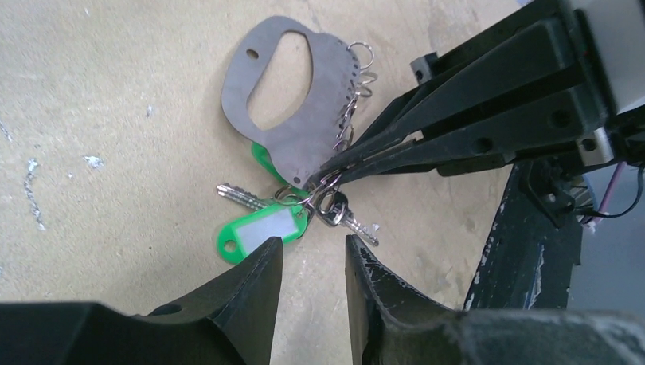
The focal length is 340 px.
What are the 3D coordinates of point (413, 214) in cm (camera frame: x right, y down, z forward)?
(6.9, 2.4, 25.6)

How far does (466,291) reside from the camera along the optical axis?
0.854 feet

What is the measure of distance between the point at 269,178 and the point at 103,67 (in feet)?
0.33

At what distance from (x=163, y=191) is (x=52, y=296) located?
5.9 centimetres

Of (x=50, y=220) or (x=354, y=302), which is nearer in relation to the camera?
(x=354, y=302)

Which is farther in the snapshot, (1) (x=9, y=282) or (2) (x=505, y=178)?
(2) (x=505, y=178)

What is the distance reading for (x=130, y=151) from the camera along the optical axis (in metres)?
0.17

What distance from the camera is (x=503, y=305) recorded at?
0.896ft

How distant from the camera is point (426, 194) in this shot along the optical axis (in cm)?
27.1

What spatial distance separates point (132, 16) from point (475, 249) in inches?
11.45

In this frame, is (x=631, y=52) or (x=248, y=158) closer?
(x=631, y=52)

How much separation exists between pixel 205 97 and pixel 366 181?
11.8cm

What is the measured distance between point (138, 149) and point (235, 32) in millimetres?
102

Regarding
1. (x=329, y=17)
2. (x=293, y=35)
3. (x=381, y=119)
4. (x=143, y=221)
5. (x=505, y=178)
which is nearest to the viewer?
(x=143, y=221)

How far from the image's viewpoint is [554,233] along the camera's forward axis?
35.0 cm

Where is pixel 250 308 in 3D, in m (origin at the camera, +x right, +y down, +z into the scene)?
(-0.017, 0.031, 0.083)

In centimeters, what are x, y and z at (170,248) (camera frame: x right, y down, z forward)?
(-7.1, 3.1, 16.1)

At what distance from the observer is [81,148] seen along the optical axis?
6.10 inches

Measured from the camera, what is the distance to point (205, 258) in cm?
16.8

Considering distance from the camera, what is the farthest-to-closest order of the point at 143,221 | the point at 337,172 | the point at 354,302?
the point at 337,172, the point at 143,221, the point at 354,302

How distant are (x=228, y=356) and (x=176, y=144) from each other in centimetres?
13.6

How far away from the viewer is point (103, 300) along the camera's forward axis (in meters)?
0.14

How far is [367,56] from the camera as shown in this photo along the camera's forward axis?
11.25 inches
